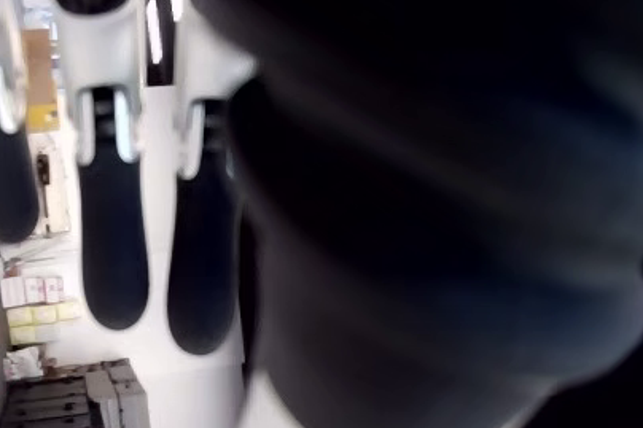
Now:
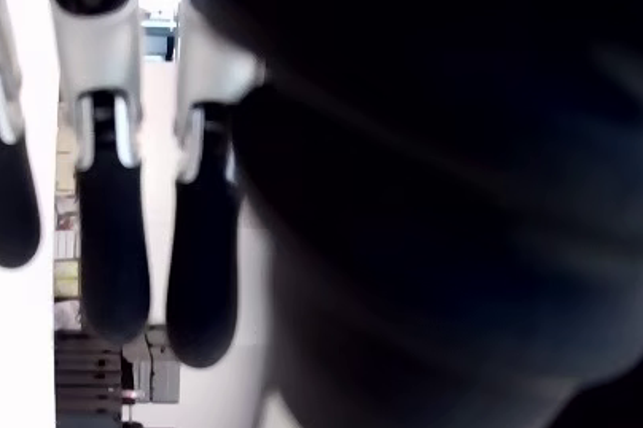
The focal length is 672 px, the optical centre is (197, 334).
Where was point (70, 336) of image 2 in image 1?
[34, 384]
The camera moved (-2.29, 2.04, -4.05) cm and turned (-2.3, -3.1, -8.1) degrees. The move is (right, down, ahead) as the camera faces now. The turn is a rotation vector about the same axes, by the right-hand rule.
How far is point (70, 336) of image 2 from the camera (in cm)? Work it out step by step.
Match in image 1: (34, 384)
Lens distortion: small
Corrected for the turn = (34, 384) rotated by (2.3, 3.1, 8.1) degrees = (69, 336)
Disparity in x = 69 - 70 = -1 px, too small to triangulate
Depth by eye ≈ 591.1 cm
